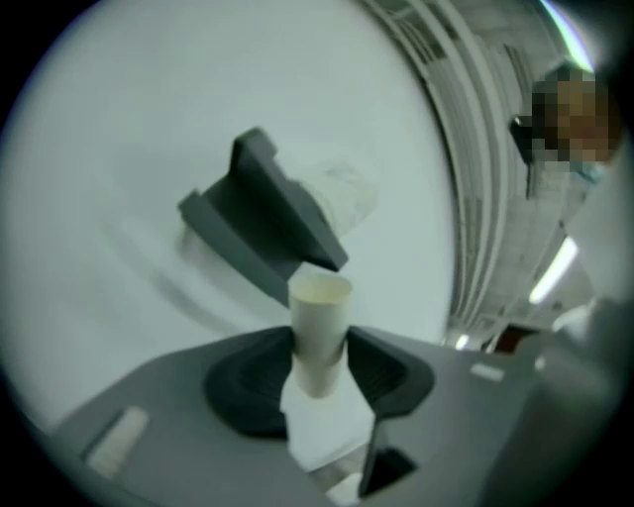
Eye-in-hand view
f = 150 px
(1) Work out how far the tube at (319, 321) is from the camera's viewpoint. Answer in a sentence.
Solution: The estimated depth of the tube at (319, 321) from the camera is 2.9 inches.
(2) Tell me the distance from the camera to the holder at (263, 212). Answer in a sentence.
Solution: From the lens, the holder at (263, 212) is about 7.7 inches away.
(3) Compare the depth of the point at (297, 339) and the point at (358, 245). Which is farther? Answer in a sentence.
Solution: Between the point at (358, 245) and the point at (297, 339), the one that lies farther from the camera is the point at (358, 245).
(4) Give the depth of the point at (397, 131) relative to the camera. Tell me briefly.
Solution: The point at (397, 131) sits 15.4 inches from the camera.
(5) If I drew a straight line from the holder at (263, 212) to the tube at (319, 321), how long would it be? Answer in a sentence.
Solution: The Euclidean distance from the holder at (263, 212) to the tube at (319, 321) measures 6.7 inches.
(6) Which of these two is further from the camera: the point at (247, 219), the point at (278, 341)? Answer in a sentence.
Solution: Of the pair the point at (247, 219) and the point at (278, 341), the one farther out is the point at (247, 219).
